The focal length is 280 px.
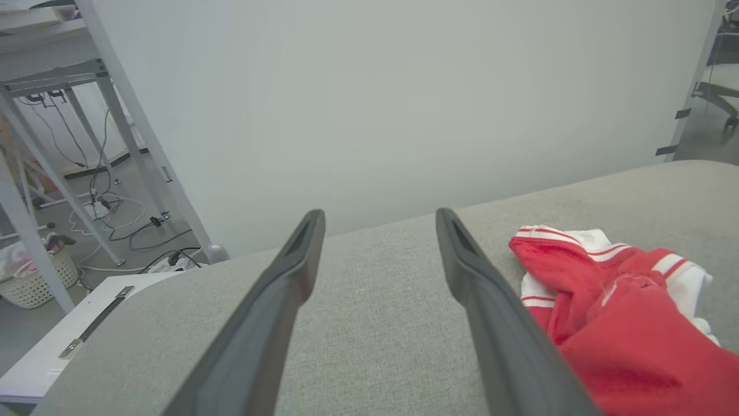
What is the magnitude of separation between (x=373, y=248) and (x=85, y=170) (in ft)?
9.904

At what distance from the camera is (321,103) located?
1.799 feet

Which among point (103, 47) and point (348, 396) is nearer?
point (348, 396)

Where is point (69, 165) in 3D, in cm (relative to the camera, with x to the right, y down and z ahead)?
(-244.0, -26.6, 218.3)

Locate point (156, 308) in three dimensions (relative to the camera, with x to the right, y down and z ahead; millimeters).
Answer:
(-282, 147, 365)

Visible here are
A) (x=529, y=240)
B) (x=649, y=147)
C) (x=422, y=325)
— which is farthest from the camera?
(x=649, y=147)

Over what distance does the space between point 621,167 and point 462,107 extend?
47.8cm

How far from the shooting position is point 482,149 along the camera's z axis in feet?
2.073

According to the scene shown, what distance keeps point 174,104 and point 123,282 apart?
1.778 feet

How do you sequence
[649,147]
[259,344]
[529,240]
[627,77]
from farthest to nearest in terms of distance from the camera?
[649,147] > [627,77] > [529,240] > [259,344]

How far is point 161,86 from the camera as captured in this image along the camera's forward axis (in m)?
0.503

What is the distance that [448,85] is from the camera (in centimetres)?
55.6

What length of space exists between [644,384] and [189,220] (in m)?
0.756

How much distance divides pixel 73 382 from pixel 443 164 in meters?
0.671

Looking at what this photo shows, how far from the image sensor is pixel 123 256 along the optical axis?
1.177 metres

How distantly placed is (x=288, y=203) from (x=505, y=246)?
46.7 cm

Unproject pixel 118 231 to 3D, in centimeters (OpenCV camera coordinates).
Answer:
(-127.3, 17.2, 138.7)

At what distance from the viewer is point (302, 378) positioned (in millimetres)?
245

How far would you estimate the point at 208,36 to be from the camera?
47.4 cm

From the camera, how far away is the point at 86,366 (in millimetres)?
304

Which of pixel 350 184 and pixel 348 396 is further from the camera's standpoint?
pixel 350 184

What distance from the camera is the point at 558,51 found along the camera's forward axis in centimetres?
54.3

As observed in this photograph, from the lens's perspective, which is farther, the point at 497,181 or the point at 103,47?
the point at 497,181
